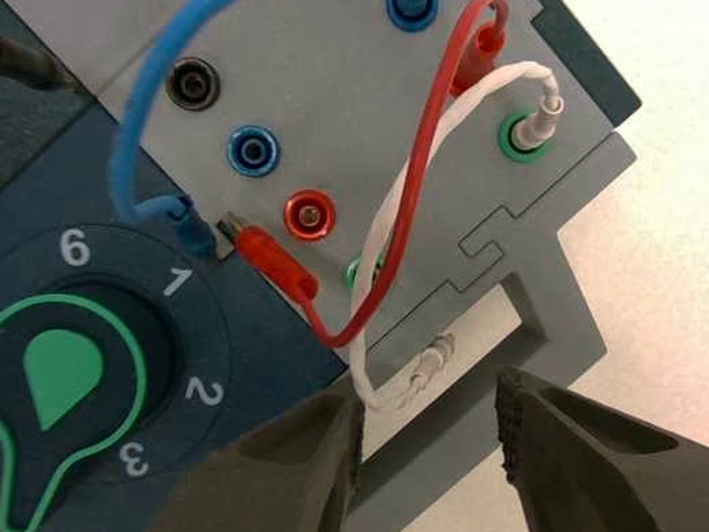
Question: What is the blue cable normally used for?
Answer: Making an electrical connection

Question: Say whether pixel [282, 442] sits closer to the lens than pixel [648, 135] does.
Answer: yes

Question: What's the range from the camera to pixel [79, 412]? Report lengths in cm.
Answer: From the lens, pixel [79, 412] is about 14.7 centimeters away.

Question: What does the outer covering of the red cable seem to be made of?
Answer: It seems to be made of flexible plastic or rubber.

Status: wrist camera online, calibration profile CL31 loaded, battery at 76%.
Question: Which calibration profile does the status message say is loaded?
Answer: The loaded calibration profile is CL31.

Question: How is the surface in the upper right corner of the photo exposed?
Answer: It is very bright and looks washed out.

Question: If I'm looking through this camera, how far away is the green teardrop knob at pixel [59, 397]? Report lengths in cm.
Answer: In this image, the depth of the green teardrop knob at pixel [59, 397] is roughly 14.7 centimeters.

